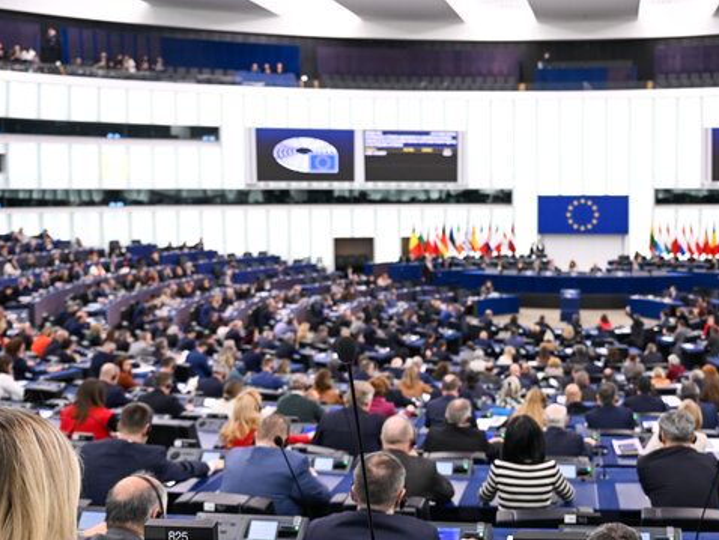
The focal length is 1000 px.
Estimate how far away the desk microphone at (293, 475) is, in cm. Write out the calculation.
Edge pixels: (278, 434), (304, 513)
Real size parallel to the image plane: about 47.5 cm
Size in pixels = sqrt((304 - 278)^2 + (513 - 434)^2) = 83 px
Distance from the camera = focal length * real size / size in pixels = 1000 * 47.5 / 83 = 572.3 cm
